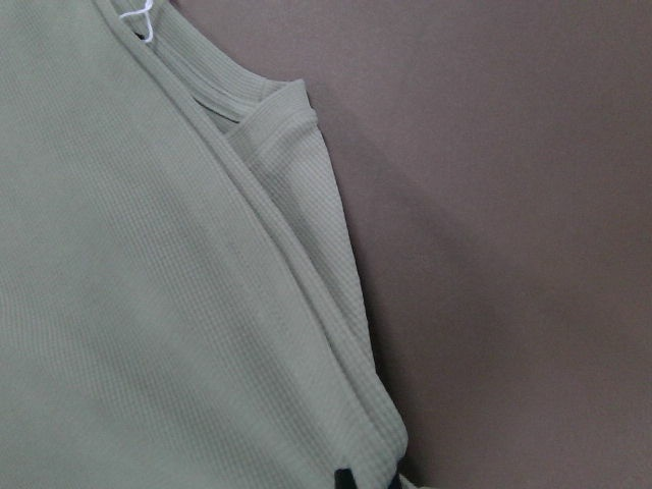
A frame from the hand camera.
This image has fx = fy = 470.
Tell me the distance from the camera to the spot at pixel 201,19. Reply in plain English. The spot at pixel 201,19 lies at roughly 23.7 centimeters from the camera.
Is the spot at pixel 40,267 less than 10 centimeters from the camera? Return a boolean. false
Need the farther of the spot at pixel 182,22 and the spot at pixel 615,293 from the camera. Reply in plain English. Of the spot at pixel 182,22 and the spot at pixel 615,293, the more distant from the viewpoint is the spot at pixel 182,22.
Where along the depth axis is the spot at pixel 139,120, counting from the camera? Reply in plain English. The distance between the lens and the spot at pixel 139,120 is 23.3 centimeters.
Report the point-to-point distance between the spot at pixel 182,22 and the spot at pixel 615,293. Reply in plain English. Measured in 3D, the distance from the spot at pixel 182,22 to the spot at pixel 615,293 is 23.7 centimeters.
how far is the spot at pixel 40,267 from the spot at pixel 201,19 in real life
Reply in plain English. The distance of the spot at pixel 201,19 from the spot at pixel 40,267 is about 14.9 centimeters.
